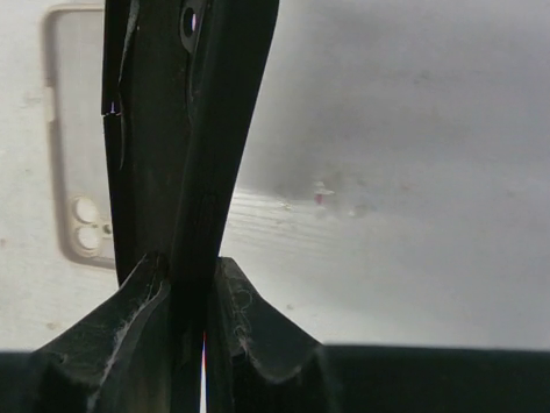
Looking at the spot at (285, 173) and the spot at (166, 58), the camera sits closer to the spot at (166, 58).
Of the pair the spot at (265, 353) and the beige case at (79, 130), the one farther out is the beige case at (79, 130).
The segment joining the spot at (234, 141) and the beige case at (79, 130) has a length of 0.215 m.
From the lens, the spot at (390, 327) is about 0.283 m away.
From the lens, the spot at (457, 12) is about 0.229 m away.
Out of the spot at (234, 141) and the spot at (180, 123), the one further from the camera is the spot at (180, 123).
